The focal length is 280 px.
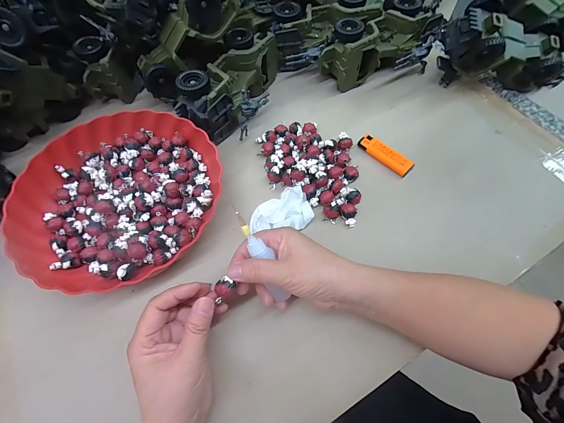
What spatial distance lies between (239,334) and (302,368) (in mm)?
72

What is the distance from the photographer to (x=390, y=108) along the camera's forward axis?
444 millimetres

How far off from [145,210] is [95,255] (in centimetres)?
7.5

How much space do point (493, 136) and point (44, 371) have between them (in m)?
0.629

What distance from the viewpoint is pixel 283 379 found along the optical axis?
0.282m

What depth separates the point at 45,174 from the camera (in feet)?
1.208

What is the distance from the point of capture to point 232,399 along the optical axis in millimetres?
269

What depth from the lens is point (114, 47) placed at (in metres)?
0.423

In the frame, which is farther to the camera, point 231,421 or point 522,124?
point 522,124

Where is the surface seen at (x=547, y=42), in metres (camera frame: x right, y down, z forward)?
(0.403, -0.258, 0.432)

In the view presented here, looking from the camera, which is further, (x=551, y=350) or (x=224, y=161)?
(x=224, y=161)

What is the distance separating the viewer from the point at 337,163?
39.0 cm

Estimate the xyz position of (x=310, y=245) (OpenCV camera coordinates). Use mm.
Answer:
(27, 32, 270)

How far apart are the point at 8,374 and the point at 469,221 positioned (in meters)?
0.546

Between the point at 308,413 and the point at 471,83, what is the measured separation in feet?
1.782

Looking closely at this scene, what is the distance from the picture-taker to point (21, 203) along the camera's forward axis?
34.1cm

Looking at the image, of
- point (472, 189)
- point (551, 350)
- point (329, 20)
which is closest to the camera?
point (551, 350)

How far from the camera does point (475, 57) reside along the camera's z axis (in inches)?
16.11

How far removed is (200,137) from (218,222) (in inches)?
4.73

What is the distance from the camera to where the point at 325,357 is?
0.945 ft

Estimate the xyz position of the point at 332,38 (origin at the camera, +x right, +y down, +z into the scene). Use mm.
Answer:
(78, -267, 438)

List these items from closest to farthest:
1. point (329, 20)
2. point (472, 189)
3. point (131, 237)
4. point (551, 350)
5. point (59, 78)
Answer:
point (551, 350)
point (131, 237)
point (472, 189)
point (59, 78)
point (329, 20)

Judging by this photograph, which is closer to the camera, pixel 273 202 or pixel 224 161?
pixel 273 202
